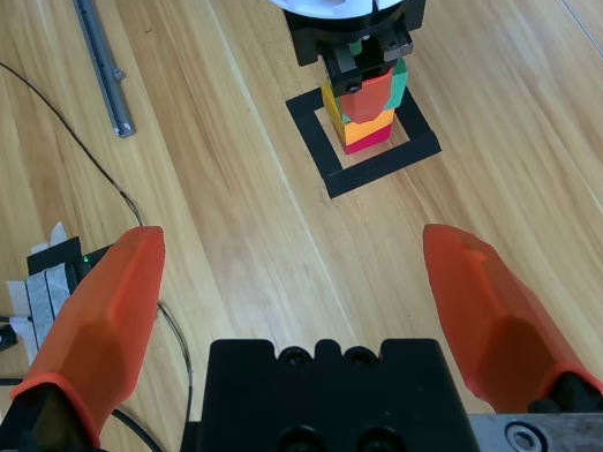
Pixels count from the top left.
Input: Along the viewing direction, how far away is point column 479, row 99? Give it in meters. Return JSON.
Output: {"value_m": 0.391}
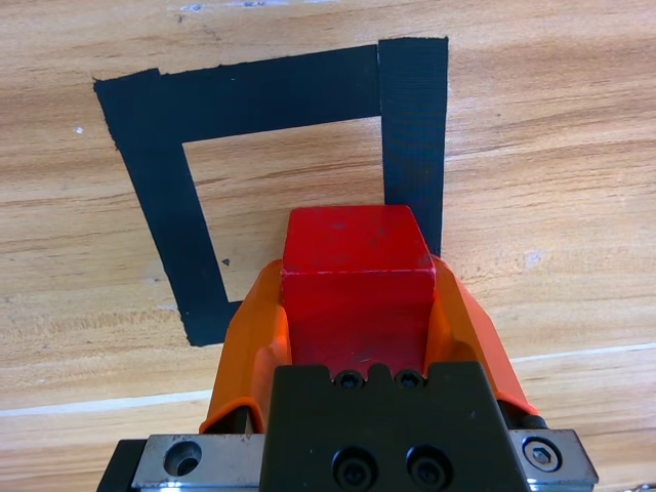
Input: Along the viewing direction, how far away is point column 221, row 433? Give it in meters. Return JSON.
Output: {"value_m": 0.083}
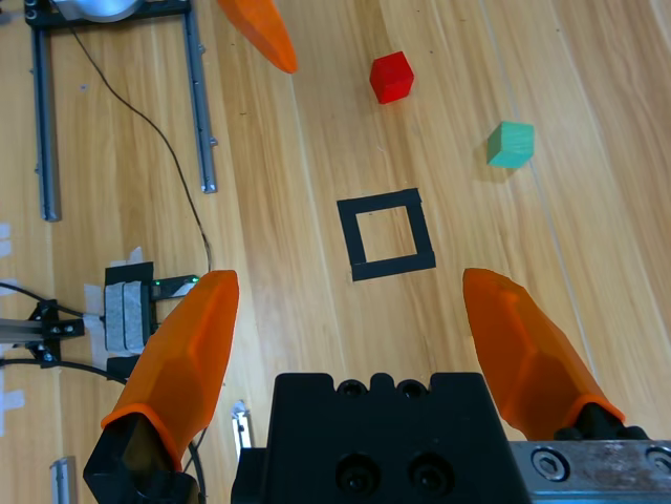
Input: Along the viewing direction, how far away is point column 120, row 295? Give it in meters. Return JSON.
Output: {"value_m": 0.454}
